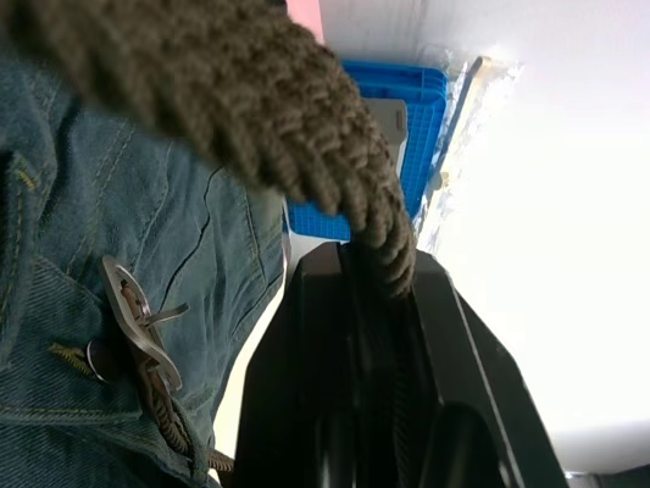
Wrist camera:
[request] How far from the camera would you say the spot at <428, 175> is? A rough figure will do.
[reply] 38 in
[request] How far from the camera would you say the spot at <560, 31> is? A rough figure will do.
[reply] 30 in
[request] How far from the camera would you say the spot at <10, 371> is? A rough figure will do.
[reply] 5 in
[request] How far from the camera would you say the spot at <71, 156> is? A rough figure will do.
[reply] 6 in
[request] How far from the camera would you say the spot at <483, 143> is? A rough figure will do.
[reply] 36 in
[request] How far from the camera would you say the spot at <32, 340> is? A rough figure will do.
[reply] 6 in
